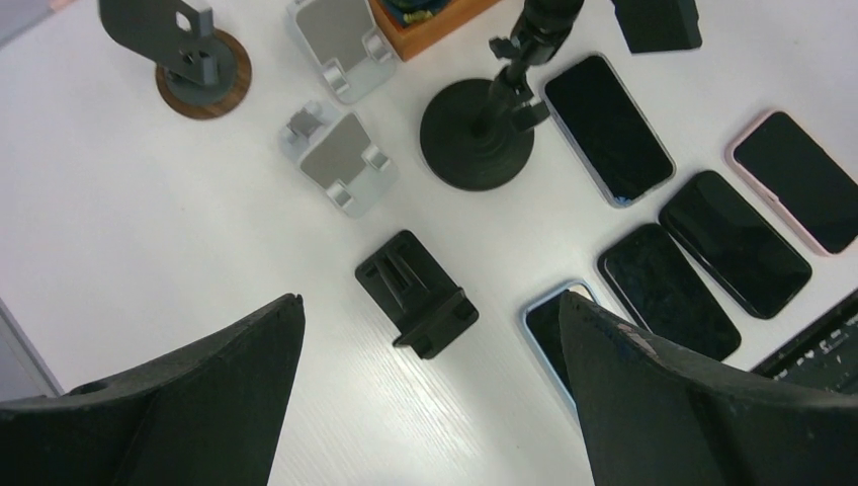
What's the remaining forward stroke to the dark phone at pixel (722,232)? Approx. 19.8 centimeters
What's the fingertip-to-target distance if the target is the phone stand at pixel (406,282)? Approx. 22.5 centimeters
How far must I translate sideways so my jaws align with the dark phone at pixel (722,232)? Right 28.6 centimeters
